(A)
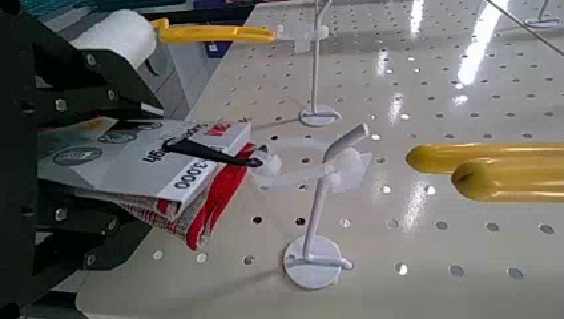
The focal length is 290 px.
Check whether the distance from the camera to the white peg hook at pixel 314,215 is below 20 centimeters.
yes
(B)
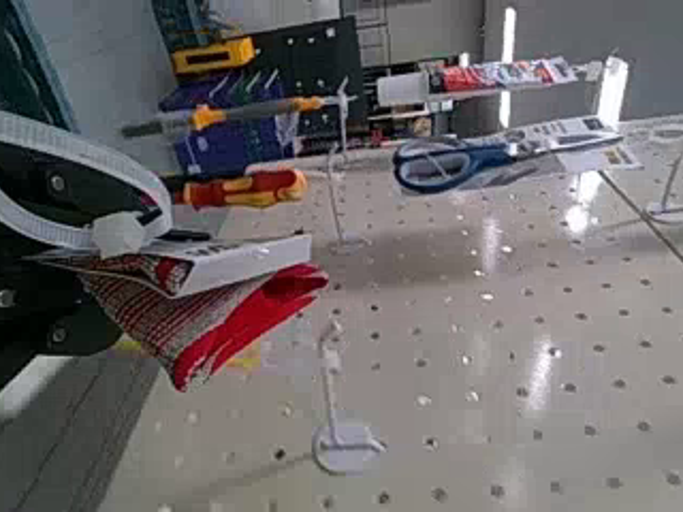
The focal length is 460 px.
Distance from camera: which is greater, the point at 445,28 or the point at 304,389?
The point at 445,28 is the more distant one.
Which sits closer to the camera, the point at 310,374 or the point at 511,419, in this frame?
The nearer one is the point at 511,419.
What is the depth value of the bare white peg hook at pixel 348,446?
Close to 25.9 centimeters.
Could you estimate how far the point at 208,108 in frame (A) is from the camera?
I'd estimate 30.3 centimeters.
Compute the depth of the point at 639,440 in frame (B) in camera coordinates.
About 23.9 centimeters.
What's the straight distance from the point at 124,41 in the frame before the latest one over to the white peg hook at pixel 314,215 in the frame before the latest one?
That's roughly 21.0 centimeters.
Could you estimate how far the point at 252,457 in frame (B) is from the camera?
Looks like 26.5 centimeters.
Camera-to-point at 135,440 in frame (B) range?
Estimated at 28.6 centimeters.
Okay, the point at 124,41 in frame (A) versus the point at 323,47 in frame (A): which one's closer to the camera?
Going with the point at 124,41 in frame (A).
